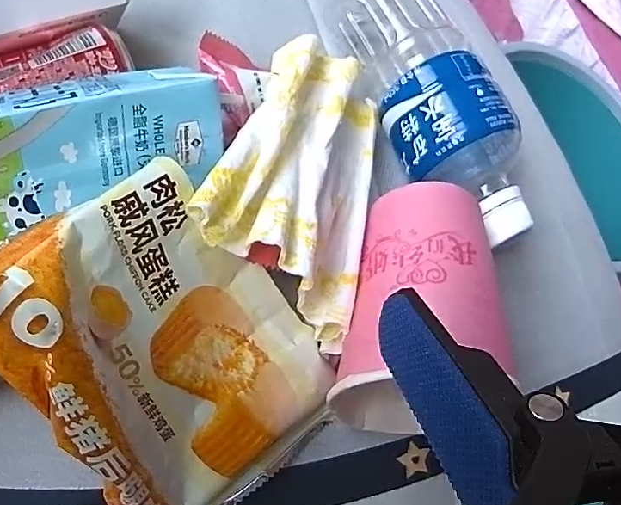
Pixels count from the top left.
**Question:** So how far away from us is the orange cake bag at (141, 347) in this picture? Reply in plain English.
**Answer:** The depth is 15.6 cm.

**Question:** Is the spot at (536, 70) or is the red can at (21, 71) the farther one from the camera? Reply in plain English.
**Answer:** The spot at (536, 70) is more distant.

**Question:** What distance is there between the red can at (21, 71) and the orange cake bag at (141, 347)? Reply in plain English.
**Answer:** That's roughly 12.2 cm.

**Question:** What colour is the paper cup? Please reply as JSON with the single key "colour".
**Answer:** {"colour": "pink"}

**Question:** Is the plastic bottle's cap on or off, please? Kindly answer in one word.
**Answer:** On

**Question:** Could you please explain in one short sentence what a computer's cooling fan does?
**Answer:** It moves air through the computer to carry heat away from its parts.

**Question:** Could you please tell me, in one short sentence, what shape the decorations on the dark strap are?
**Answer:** They are five-pointed stars.

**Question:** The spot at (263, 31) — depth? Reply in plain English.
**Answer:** Maybe 29.2 cm.

